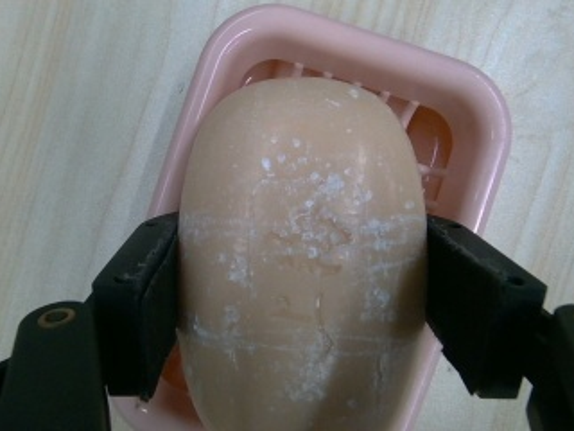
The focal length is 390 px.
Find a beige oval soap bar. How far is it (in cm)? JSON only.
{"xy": [302, 211], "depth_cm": 7.5}
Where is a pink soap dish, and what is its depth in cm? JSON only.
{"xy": [275, 42], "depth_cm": 10.6}
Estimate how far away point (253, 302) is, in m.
0.076
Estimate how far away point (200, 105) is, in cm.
10.4
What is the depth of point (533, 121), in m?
0.131
